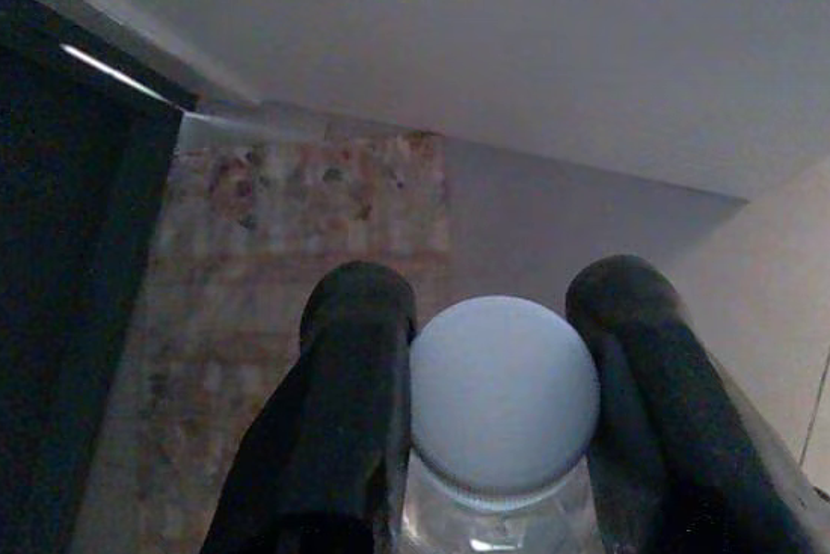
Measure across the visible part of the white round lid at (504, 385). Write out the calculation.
Real size ≈ 2.7 cm
Endpoints: (504, 296), (504, 494)
Apparent size = 494 - 296 = 198 px
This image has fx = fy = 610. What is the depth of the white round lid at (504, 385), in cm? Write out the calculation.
Distance from the camera = focal length · real size / apparent size = 610 · 2.7 / 198 = 8.3 cm
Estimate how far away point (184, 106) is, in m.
0.76
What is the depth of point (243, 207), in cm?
74.4
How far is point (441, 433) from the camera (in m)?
0.08
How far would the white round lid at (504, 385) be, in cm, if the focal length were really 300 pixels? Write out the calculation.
Distance from the camera = focal length · real size / apparent size = 300 · 2.7 / 198 = 4.1 cm
